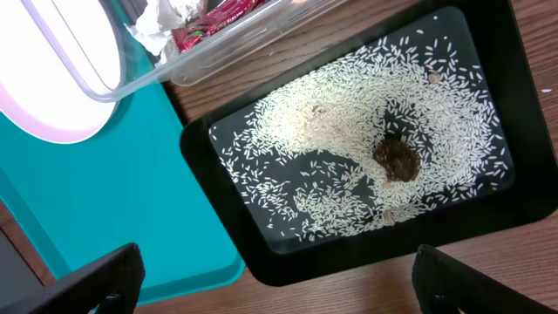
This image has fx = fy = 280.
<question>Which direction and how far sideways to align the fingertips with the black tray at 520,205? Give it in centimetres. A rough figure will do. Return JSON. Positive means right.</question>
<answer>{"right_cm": 21}</answer>
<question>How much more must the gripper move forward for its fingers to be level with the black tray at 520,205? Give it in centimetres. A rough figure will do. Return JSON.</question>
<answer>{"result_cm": 13}</answer>
